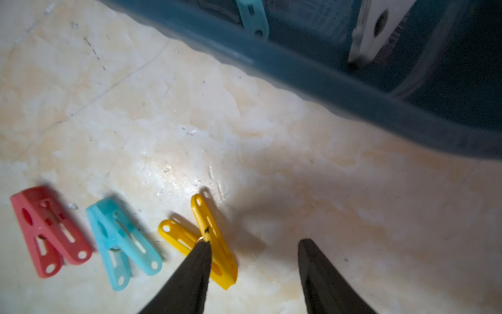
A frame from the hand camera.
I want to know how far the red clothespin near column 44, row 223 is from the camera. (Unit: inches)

4.3

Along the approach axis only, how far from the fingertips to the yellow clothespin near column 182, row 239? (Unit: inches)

0.5

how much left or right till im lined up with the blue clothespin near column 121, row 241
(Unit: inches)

left by 3.2

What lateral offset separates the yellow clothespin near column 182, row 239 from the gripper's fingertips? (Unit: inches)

left by 1.7

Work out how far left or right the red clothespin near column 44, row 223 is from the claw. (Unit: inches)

left by 5.1

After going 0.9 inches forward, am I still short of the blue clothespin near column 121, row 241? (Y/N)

N.

